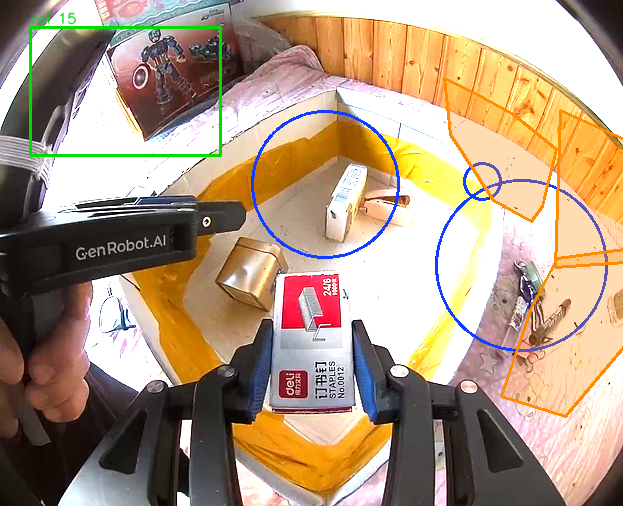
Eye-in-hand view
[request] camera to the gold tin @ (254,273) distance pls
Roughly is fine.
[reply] 20 cm
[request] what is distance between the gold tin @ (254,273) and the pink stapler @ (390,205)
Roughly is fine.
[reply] 17 cm
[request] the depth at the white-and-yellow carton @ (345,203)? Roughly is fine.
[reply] 22 cm
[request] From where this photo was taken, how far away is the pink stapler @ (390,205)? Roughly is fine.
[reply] 26 cm
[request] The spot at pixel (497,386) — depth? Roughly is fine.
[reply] 17 cm
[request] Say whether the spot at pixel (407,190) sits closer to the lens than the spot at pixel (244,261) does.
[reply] no
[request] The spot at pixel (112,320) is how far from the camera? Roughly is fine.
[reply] 23 cm
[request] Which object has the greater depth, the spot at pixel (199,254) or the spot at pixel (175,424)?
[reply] the spot at pixel (199,254)
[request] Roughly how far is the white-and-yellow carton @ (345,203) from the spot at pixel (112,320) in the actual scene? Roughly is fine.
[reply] 32 cm
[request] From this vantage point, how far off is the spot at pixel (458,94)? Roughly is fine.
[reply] 38 cm
